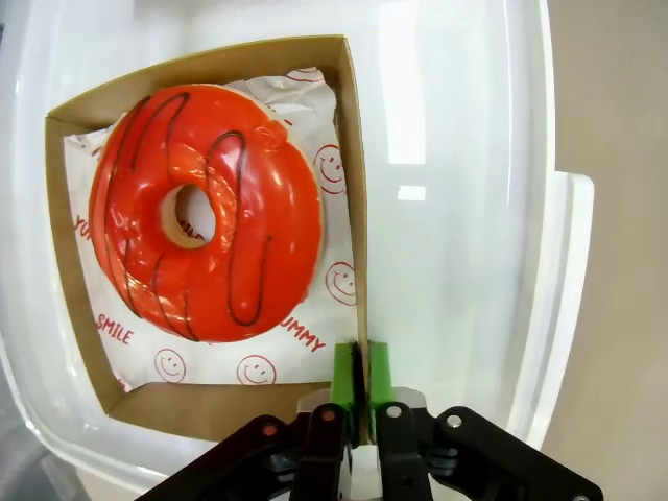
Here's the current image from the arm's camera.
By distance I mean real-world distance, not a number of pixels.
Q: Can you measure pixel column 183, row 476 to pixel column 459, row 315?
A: 11 cm.
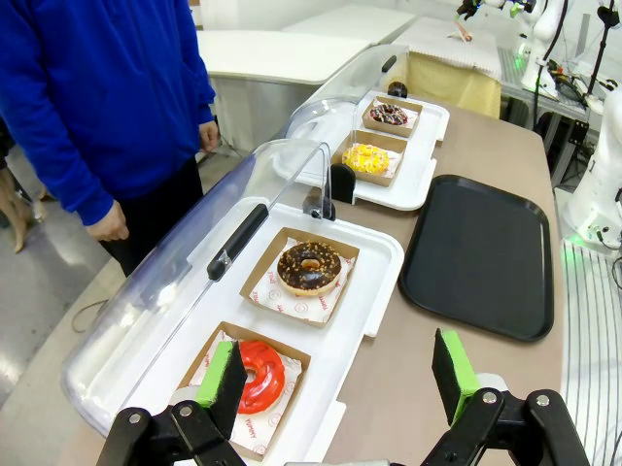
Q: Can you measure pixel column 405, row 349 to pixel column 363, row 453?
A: 15 cm.
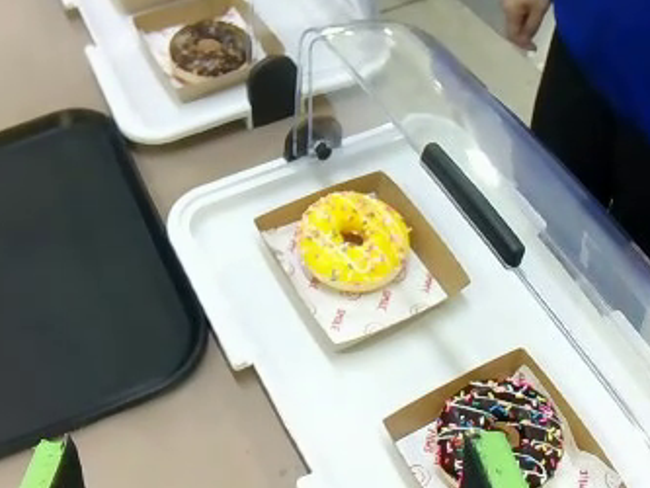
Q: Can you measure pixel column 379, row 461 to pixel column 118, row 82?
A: 47 cm.
